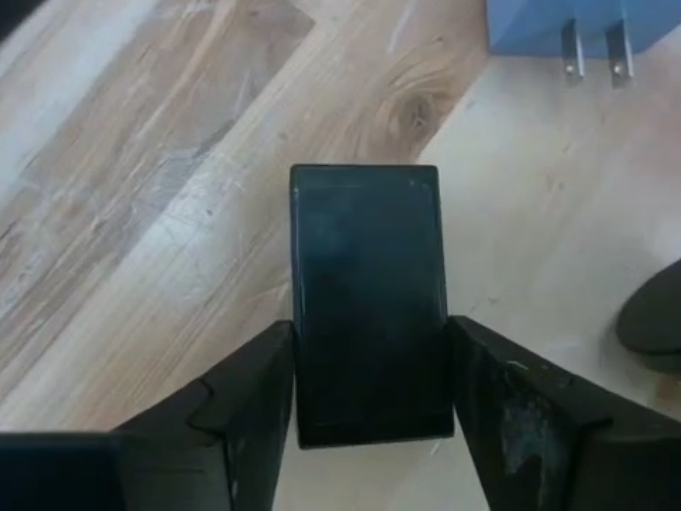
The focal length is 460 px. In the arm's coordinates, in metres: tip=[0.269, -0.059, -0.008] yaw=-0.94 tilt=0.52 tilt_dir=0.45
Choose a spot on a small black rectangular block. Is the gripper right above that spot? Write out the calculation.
Small black rectangular block: at (369, 270)
Going straight down, the gripper lands at: (374, 340)
Gap right in the picture ≈ -0.002 m
Gap up in the picture ≈ 0.015 m
Picture right, in the arm's axes = (cos(yaw), sin(yaw)) = (cos(-0.94), sin(-0.94)) = (0.590, -0.808)
Picture up, in the arm's axes = (-sin(yaw), cos(yaw)) = (0.808, 0.590)
Move = gap right × picture right + gap up × picture up = -0.002 × (0.590, -0.808) + 0.015 × (0.808, 0.590) = (0.011, 0.010) m
New position = tip + move = (0.269, -0.059) + (0.011, 0.010) = (0.280, -0.049) m
Length of the move = √(0.011² + 0.010²) = 0.015 m
Lined up (within 0.02 m)? 0.015 < 0.02, so yes
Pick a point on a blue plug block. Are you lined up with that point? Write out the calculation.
Blue plug block: at (585, 22)
Going straight down, the gripper lands at: (374, 340)
Gap right in the picture ≈ 0.052 m
Gap up in the picture ≈ 0.078 m
Picture right, in the arm's axes = (cos(yaw), sin(yaw)) = (cos(-0.94), sin(-0.94)) = (0.590, -0.808)
Picture up, in the arm's axes = (-sin(yaw), cos(yaw)) = (0.808, 0.590)
Move = gap right × picture right + gap up × picture up = 0.052 × (0.590, -0.808) + 0.078 × (0.808, 0.590) = (0.094, 0.004) m
New position = tip + move = (0.269, -0.059) + (0.094, 0.004) = (0.363, -0.055) m
Length of the move = √(0.094² + 0.004²) = 0.094 m
Lined up (within 0.02 m)? 0.094 ≥ 0.02, so no
